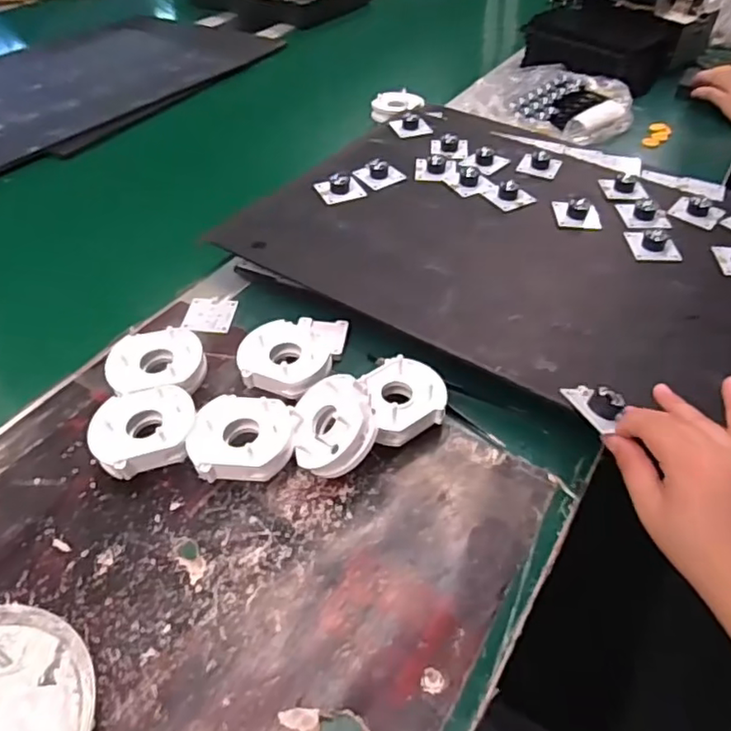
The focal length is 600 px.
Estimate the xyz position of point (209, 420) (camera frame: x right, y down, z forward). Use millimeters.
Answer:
(-109, 38, 423)

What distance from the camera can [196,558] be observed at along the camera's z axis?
38.9cm

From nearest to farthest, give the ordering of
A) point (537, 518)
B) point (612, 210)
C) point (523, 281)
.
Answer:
point (537, 518)
point (523, 281)
point (612, 210)

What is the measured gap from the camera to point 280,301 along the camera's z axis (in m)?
0.561

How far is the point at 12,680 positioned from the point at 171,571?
9.6cm

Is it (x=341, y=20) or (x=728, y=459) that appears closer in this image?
(x=728, y=459)

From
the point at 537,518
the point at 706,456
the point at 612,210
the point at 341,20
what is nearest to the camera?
the point at 706,456

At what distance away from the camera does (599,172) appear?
0.657 meters

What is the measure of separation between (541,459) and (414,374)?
0.371 ft

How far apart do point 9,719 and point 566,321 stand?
17.60 inches

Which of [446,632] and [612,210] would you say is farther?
[612,210]

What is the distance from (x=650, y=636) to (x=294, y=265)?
2.018ft

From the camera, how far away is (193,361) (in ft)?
1.524

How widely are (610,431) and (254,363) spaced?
259 mm

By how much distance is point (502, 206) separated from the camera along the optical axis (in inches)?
24.14

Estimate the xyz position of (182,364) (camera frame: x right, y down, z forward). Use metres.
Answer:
(-0.139, -0.001, 0.461)

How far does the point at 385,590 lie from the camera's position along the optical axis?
0.376 m

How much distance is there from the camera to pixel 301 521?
0.407m

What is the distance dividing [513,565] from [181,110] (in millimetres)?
730

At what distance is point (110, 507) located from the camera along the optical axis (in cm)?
41.5

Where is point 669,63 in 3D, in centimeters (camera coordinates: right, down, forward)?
(48.8, -48.6, 94.6)

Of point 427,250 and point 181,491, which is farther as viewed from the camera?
point 427,250

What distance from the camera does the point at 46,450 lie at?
45.1 centimetres
